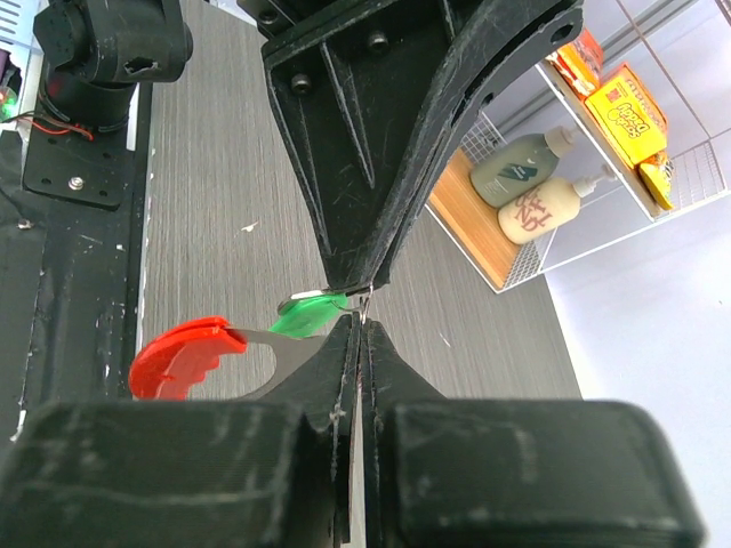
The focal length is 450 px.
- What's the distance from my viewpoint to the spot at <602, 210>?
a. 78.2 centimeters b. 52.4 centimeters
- a
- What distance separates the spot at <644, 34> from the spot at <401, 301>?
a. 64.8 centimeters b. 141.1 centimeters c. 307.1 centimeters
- a
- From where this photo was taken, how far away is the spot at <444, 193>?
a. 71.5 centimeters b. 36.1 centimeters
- a
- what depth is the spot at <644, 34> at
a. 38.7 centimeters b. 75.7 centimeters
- b
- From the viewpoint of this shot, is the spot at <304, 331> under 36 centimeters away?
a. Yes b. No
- a
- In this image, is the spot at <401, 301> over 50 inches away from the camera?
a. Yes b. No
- b
